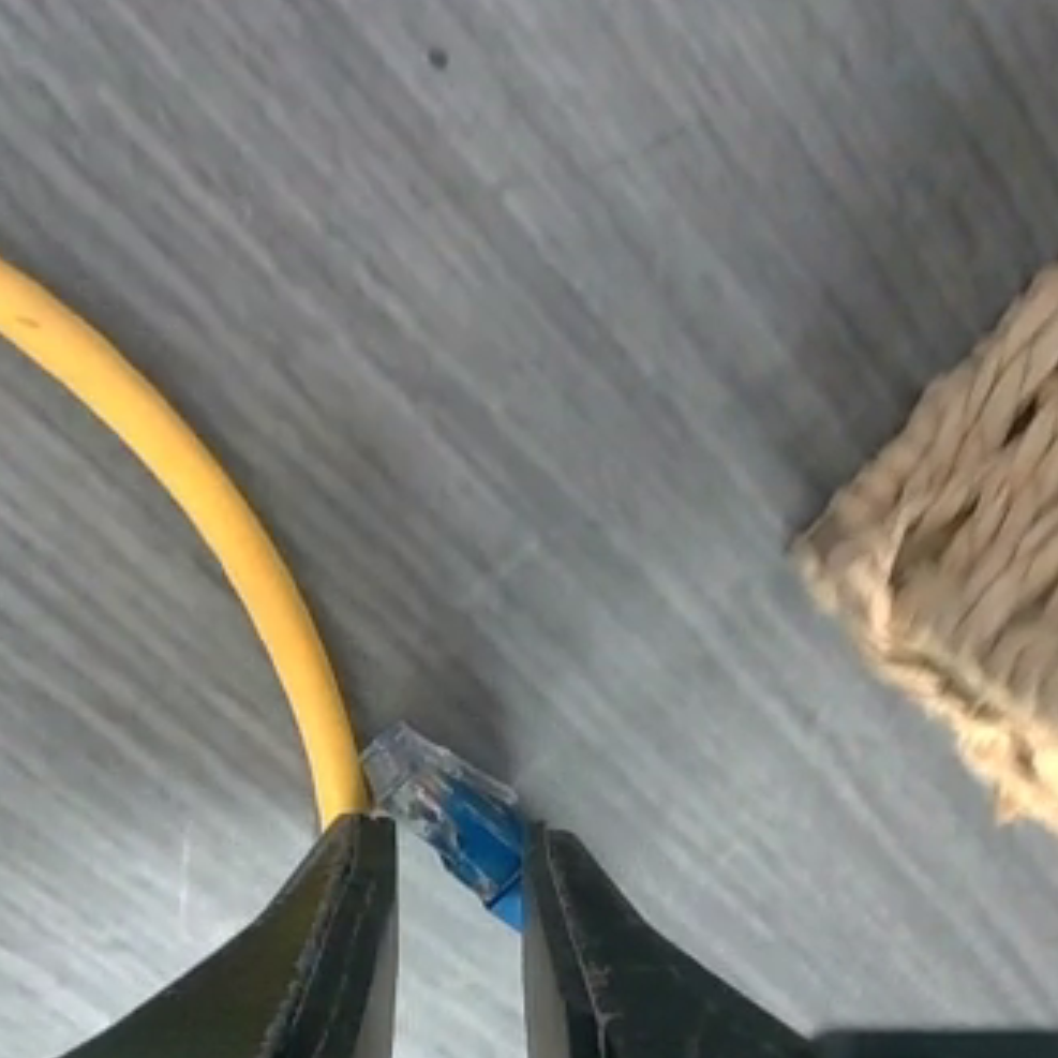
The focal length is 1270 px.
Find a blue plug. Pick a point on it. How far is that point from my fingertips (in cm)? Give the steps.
Where the fingertips would meet: at (454, 853), depth ≈ 14.9 cm
Blue plug: at (438, 795), depth ≈ 15.7 cm
Ahead = object depth - fingertip depth = 15.7 - 14.9 = 0.8 cm
Right of the fingertips ≈ -0.2 cm
Down from the fingertips ≈ -0.6 cm
Total distance = √(ahead² + right² + down²) = √(0.8² + (-0.2)² + (-0.6)²) = 1.0 cm
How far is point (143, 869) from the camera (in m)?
0.15
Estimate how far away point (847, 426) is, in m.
0.15
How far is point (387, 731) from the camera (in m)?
0.16
